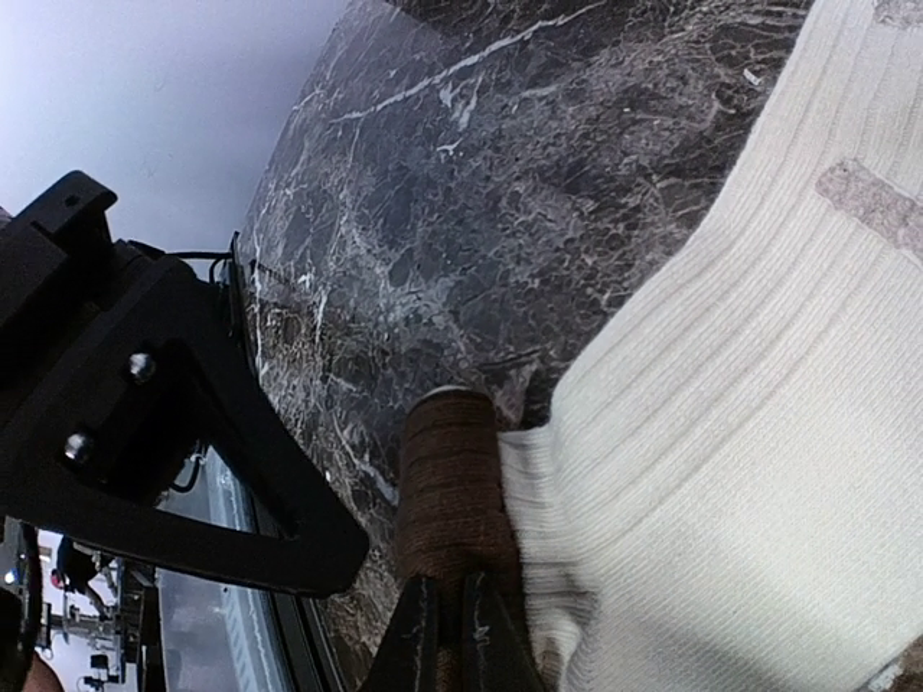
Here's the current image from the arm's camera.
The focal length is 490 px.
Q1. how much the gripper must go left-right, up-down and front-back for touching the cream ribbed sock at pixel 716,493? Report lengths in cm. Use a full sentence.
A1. Getting the fingertips onto the cream ribbed sock at pixel 716,493 requires moving 4.4 cm to the right, 3.5 cm up and 0.8 cm back.

